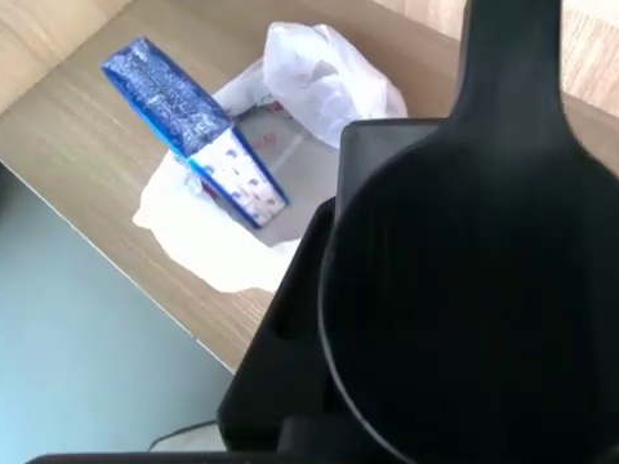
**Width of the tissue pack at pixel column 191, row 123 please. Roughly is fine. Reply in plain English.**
Something like 5 cm.

